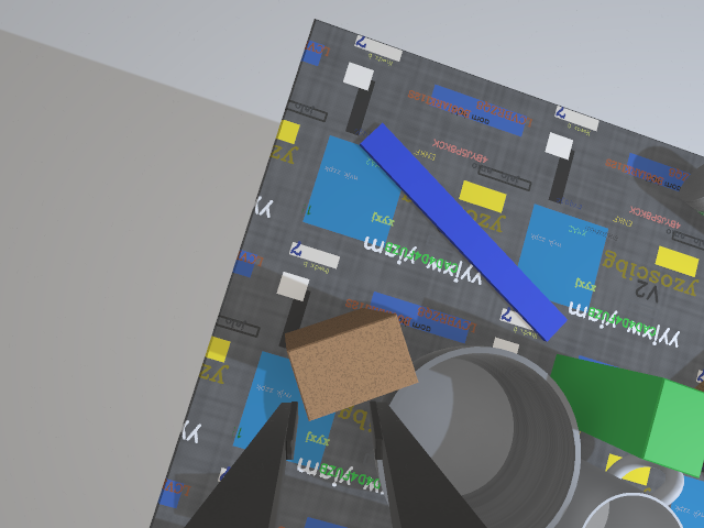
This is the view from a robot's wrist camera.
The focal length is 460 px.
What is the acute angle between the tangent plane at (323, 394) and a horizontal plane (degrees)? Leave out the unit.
0
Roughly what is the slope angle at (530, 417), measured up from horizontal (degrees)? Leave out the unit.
75
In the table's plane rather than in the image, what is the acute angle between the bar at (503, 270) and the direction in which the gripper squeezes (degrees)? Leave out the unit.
47
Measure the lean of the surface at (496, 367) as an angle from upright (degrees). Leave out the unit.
16
